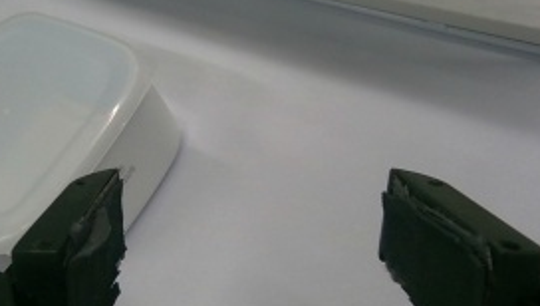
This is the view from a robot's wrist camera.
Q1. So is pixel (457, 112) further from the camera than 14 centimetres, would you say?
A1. Yes.

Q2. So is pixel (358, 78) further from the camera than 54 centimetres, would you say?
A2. No.

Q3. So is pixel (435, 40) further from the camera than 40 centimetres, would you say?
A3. No.

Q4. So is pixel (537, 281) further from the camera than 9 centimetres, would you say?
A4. No.

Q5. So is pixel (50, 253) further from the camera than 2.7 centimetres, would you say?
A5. Yes.

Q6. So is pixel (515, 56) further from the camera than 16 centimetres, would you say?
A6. Yes.

